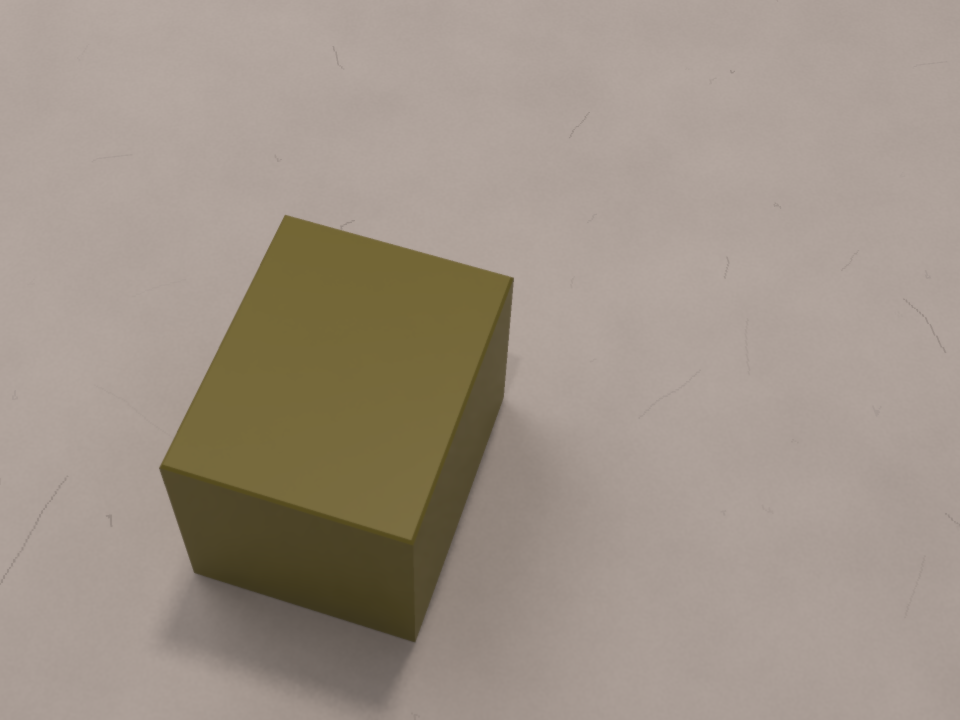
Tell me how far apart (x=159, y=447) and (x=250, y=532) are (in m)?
0.05

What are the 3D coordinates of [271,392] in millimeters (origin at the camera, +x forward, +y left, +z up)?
(255, 37, -6)

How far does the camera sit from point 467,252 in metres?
0.33

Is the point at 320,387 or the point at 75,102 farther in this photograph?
the point at 75,102

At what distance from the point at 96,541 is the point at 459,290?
0.09 m

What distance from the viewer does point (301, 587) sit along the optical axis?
272 mm

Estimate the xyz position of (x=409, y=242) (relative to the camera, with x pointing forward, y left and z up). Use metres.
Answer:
(0.329, 0.016, 0.027)

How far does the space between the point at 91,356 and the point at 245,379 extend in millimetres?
69

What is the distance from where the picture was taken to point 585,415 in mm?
306

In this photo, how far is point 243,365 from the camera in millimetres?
258

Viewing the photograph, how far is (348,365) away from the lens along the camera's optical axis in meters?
0.26

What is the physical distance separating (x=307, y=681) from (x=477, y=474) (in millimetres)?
55

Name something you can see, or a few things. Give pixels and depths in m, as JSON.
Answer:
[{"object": "block", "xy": [342, 425], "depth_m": 0.252}]

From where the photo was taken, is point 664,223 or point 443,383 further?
point 664,223

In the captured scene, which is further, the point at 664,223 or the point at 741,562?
the point at 664,223

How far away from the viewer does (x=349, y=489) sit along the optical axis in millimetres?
245

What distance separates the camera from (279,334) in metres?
0.26

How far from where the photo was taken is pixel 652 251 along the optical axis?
1.083 ft
